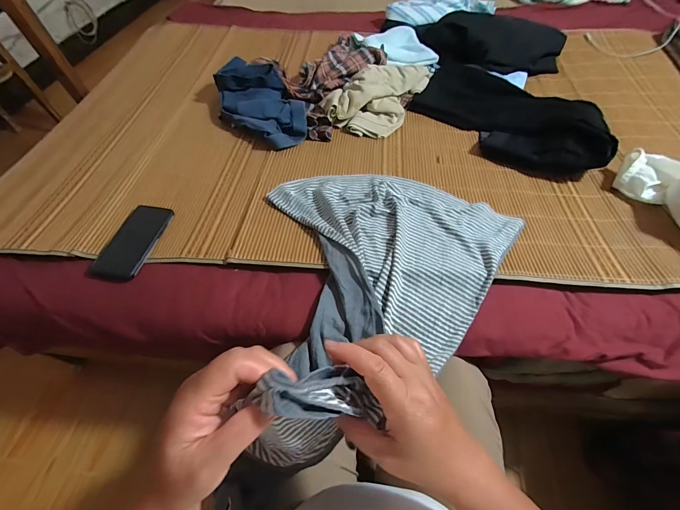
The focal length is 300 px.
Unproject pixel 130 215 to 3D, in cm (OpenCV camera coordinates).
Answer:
(-40.6, -7.5, 58.4)

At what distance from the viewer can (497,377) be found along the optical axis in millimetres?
515

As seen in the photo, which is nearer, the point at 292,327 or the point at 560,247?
the point at 292,327

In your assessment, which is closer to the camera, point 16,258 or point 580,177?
point 16,258

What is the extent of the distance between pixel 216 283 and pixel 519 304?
0.497 meters

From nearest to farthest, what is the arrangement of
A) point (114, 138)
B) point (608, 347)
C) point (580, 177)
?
point (608, 347)
point (580, 177)
point (114, 138)

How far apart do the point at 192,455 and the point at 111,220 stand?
54.9 cm

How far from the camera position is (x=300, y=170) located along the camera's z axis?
0.666 meters

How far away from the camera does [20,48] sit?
1437 millimetres

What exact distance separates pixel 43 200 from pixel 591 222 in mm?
1073

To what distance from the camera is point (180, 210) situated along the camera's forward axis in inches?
23.55

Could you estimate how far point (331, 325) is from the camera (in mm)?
456

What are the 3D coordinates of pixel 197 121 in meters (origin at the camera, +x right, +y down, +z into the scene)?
(-0.365, -0.339, 0.771)

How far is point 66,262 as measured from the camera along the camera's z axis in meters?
0.524

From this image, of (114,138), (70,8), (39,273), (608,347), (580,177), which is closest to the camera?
(608,347)

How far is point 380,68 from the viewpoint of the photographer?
0.754 metres

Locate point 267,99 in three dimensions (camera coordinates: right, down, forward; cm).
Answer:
(-17.7, -37.8, 73.5)

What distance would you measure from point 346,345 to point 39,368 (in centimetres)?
105.0

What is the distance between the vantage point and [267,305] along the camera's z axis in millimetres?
493

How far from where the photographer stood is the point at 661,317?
45.5cm

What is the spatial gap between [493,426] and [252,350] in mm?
402

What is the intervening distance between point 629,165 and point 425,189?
405mm

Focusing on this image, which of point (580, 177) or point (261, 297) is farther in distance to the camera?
point (580, 177)
